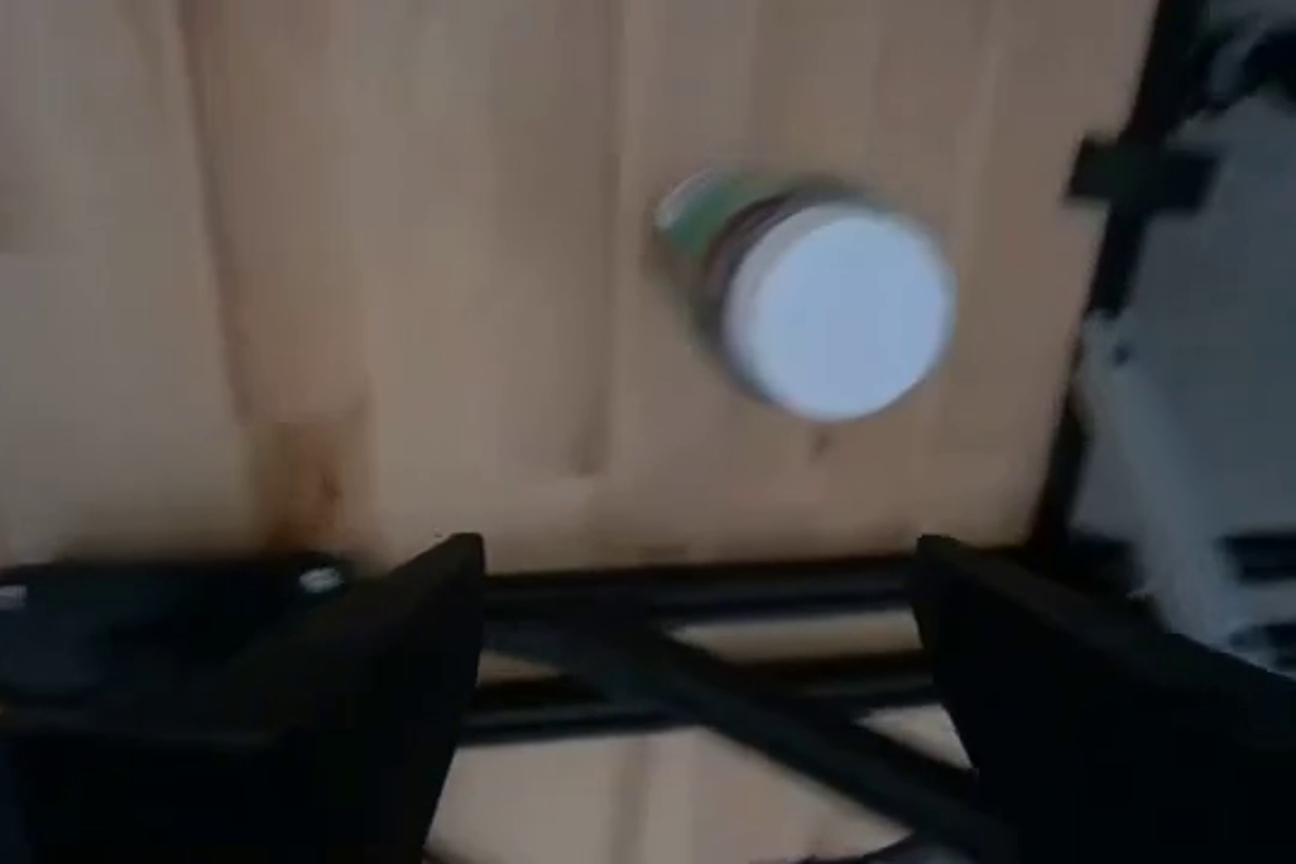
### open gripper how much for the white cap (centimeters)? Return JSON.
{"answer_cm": 5.4}

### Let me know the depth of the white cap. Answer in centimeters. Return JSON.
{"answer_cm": 18.8}

